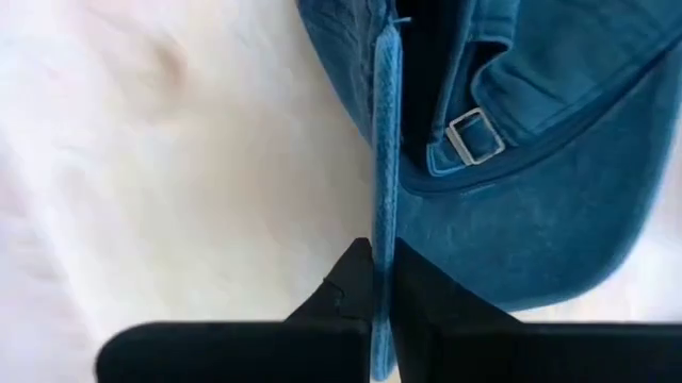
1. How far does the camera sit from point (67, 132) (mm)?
139 millimetres
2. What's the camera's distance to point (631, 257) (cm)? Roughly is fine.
19 centimetres
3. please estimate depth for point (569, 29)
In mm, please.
144 millimetres
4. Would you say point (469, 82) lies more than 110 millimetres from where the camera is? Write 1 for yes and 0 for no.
1
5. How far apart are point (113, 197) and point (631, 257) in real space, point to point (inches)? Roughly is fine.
10 inches
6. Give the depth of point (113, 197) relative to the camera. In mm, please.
146 millimetres
